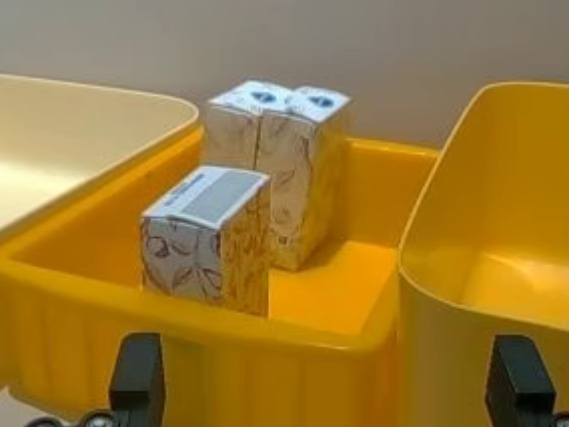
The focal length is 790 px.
### Say which is nearer to the lens: point (31, 157) or point (135, 225).
Point (135, 225).

### Point (67, 91): more than 90 cm from the lens or not?
No.

### Is point (241, 247) less than 60 cm out from the lens?
Yes.

### Which one is deeper in the image, point (7, 97) or point (237, 123)?
Point (7, 97).

